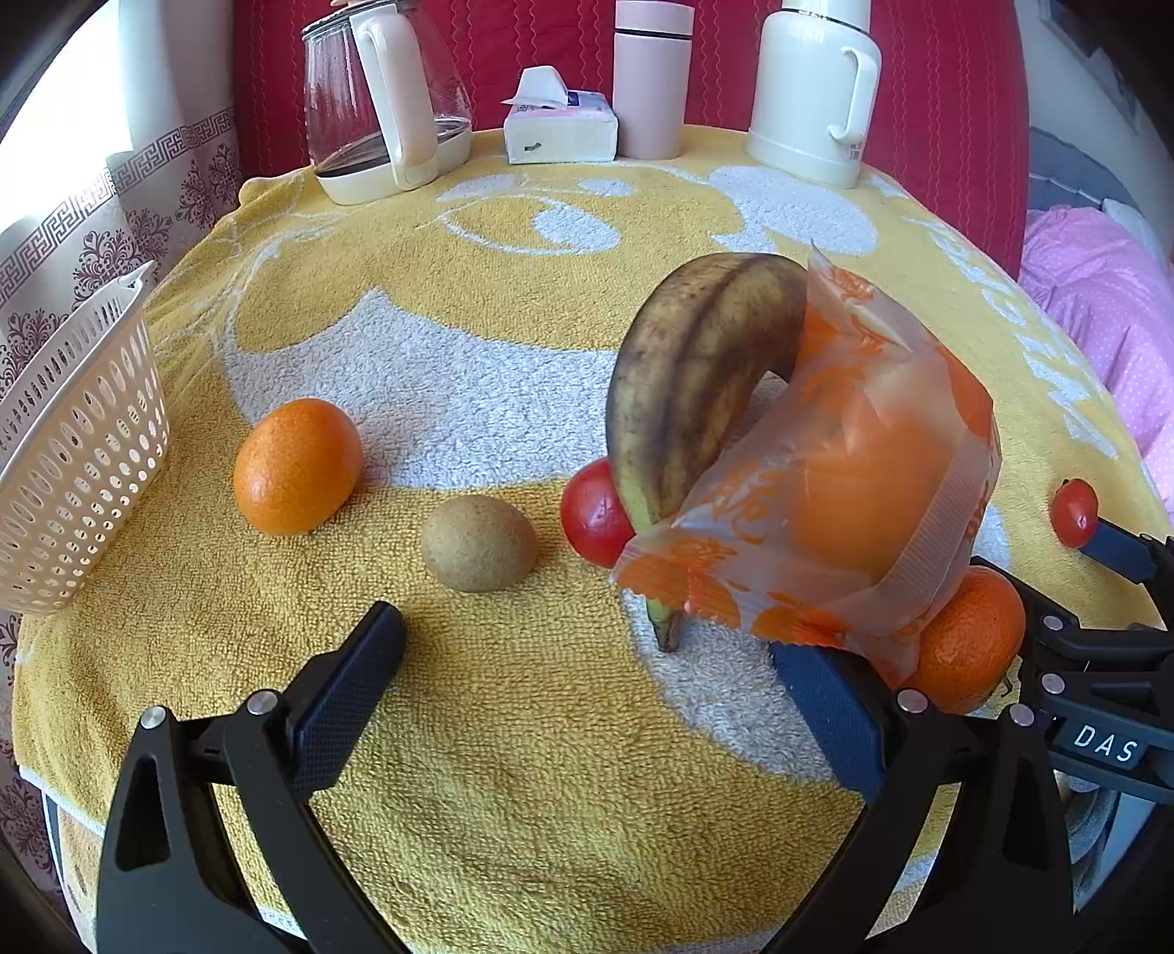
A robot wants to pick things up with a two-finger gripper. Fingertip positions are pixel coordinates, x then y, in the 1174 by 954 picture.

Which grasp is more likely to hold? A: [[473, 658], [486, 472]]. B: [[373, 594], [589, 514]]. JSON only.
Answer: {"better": "A", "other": "blocked"}

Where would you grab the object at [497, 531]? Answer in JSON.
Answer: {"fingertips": [[482, 637], [483, 487]]}

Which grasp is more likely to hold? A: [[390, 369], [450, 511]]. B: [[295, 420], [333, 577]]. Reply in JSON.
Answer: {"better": "B", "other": "misses"}

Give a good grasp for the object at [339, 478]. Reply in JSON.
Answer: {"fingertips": [[219, 554], [408, 416]]}

